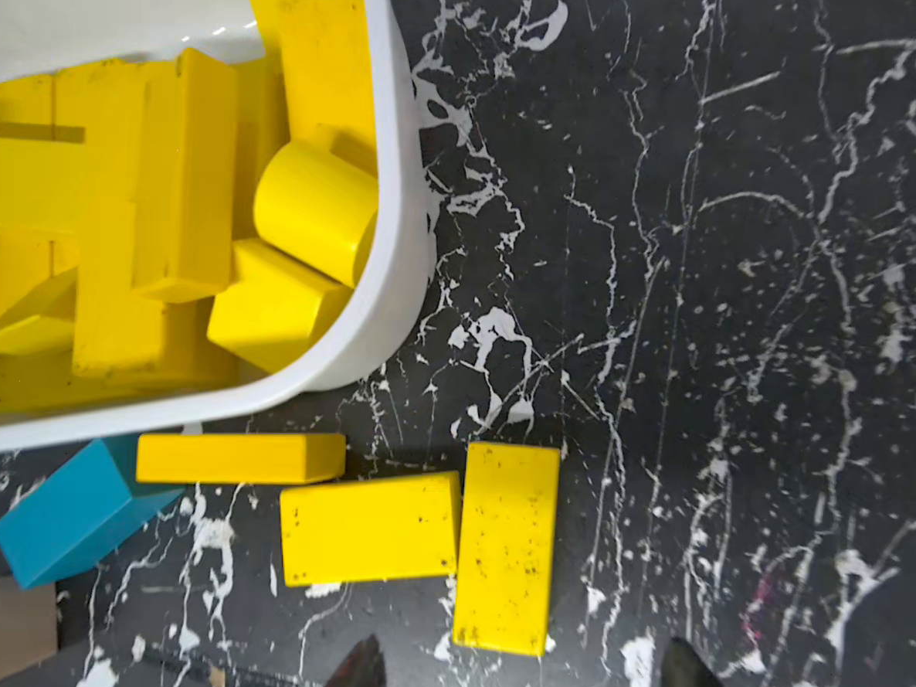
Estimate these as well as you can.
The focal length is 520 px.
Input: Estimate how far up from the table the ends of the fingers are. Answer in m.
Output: 0.085 metres
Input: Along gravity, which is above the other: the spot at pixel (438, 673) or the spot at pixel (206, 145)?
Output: the spot at pixel (206, 145)
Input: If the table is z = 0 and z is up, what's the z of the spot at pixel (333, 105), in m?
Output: 0.039 metres
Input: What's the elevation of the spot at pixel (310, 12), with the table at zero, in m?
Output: 0.043 metres
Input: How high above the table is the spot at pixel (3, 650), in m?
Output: 0.020 metres
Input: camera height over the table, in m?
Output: 0.183 metres
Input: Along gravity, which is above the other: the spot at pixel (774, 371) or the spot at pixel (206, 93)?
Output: the spot at pixel (206, 93)
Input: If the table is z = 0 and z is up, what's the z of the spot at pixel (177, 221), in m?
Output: 0.060 metres
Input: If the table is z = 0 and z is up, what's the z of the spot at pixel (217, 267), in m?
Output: 0.051 metres
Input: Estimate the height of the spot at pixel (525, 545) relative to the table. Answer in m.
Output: 0.016 metres
